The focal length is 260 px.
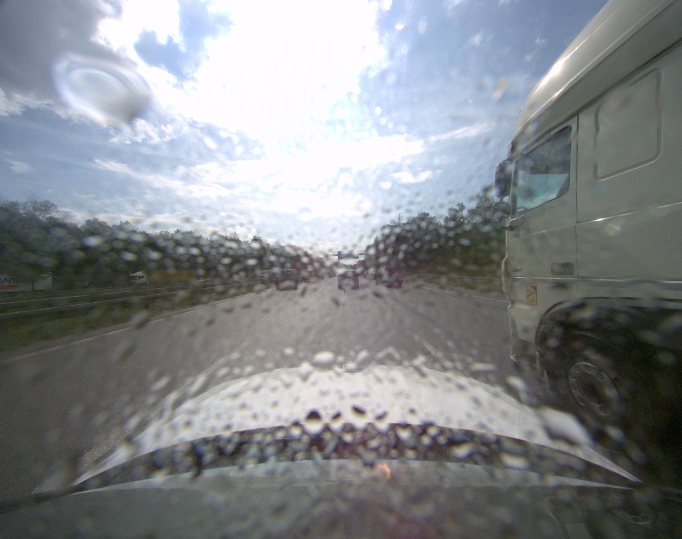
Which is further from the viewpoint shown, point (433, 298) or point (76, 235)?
point (76, 235)

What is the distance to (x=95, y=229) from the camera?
61591 millimetres

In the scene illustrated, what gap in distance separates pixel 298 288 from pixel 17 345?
16.5 m

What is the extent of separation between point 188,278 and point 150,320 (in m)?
72.1

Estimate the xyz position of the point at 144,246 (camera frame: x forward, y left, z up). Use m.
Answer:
(72.85, 57.60, 6.04)

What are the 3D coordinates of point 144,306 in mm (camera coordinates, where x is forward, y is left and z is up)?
(9663, 7614, -1430)

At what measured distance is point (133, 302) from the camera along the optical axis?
349 inches

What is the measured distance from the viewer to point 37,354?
4.80 meters

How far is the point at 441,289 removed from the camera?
18177 mm

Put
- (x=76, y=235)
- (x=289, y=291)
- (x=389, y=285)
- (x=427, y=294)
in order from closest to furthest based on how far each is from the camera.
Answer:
(x=427, y=294) < (x=289, y=291) < (x=389, y=285) < (x=76, y=235)

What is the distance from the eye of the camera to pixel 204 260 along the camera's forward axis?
199 ft

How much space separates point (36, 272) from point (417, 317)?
1844 inches

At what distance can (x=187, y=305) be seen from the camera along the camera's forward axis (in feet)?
37.1

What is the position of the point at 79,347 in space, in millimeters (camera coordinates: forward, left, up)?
(5336, 5562, -1646)

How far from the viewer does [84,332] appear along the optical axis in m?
6.62

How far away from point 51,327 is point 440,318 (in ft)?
33.5

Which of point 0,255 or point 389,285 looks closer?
point 389,285

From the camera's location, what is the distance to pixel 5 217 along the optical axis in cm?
4249

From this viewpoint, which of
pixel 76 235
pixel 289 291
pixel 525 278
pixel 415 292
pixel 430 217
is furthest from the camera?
pixel 76 235

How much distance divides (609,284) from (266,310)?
31.7 feet

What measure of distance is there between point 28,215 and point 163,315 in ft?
229

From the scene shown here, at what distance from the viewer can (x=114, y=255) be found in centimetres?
3944

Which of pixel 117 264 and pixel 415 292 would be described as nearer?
pixel 415 292
